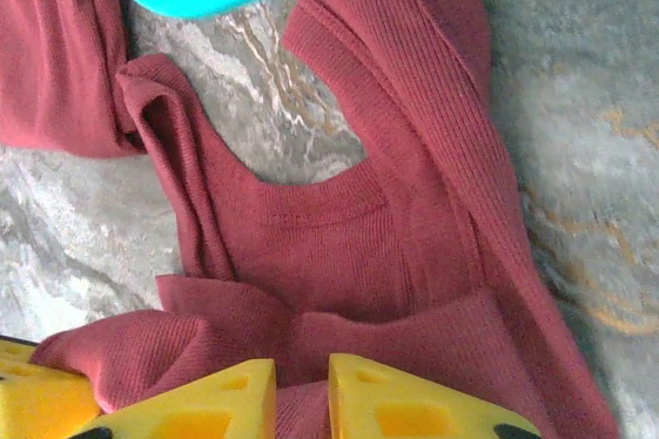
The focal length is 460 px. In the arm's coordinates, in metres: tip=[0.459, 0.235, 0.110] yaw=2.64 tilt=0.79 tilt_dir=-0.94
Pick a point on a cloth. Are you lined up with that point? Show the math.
Cloth: pixel (394, 262)
Where the gripper would land, going straight down: (464, 284)
Offset right in the image ≈ -0.029 m
Offset up in the image ≈ 0.001 m
Image right, in the arm's axes = (cos(yaw), sin(yaw)) = (cos(2.64), sin(2.64)) = (-0.877, 0.481)
Image up, in the arm's axes = (-sin(yaw), cos(yaw)) = (-0.481, -0.877)
Move = offset right × image right + offset up × image up = -0.029 × (-0.877, 0.481) + 0.001 × (-0.481, -0.877) = (0.025, -0.015) m
Target = tip + move = (0.459, 0.235) + (0.025, -0.015) = (0.484, 0.220) m
Distance to move = √(0.025² + (-0.015)²) = 0.029 m
Lined up (within 0.02 m)? 0.029 ≥ 0.02, so no
